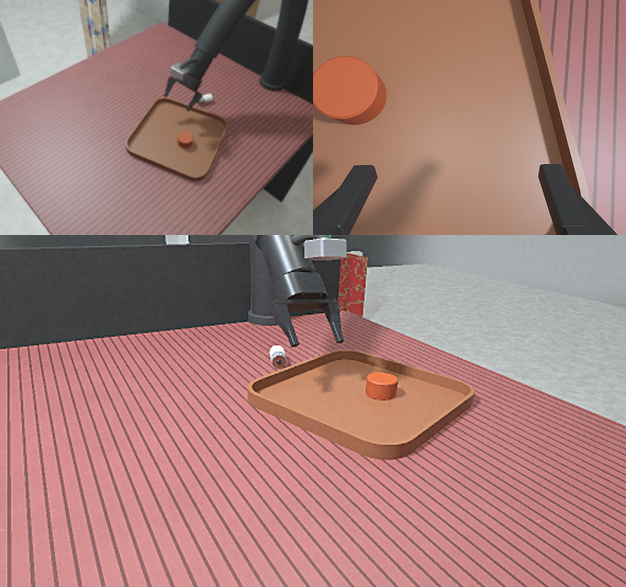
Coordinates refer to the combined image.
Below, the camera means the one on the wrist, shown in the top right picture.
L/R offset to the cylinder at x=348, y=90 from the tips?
left by 8.0 cm

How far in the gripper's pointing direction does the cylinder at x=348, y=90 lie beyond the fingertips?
6.7 cm

